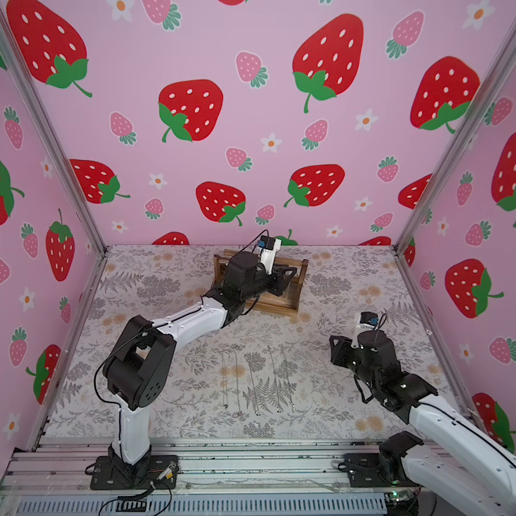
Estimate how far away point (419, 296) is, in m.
1.149
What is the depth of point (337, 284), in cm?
112.8
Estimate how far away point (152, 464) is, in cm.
75.8
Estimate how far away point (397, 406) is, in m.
0.587
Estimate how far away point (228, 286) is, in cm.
72.1
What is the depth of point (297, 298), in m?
1.073
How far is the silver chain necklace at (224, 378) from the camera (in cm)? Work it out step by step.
Real size ≈ 16.4 cm
Opposite edges: (224, 350), (224, 407)
Size in pixels = 407 - 350 = 57 px
Focal length ≈ 310 px
Distance from the camera = focal length × real size / size in pixels = 310 × 16.4 / 57 = 89.2 cm
